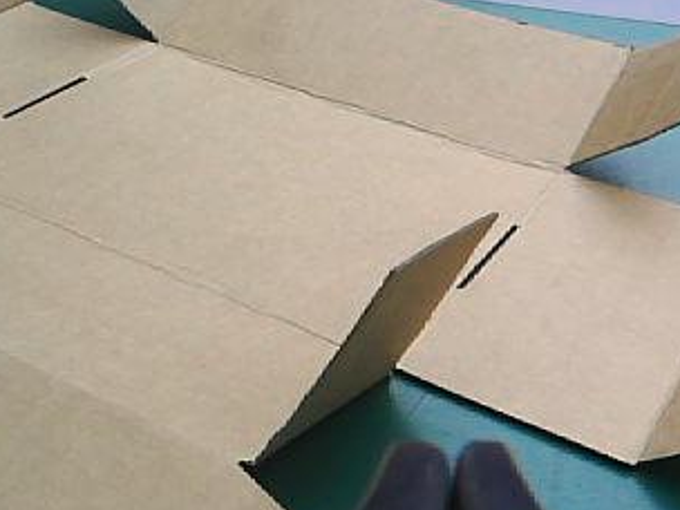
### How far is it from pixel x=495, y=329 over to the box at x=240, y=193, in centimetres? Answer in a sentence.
It's about 15.3 cm.

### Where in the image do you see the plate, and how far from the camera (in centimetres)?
This photo doesn't show any plate.

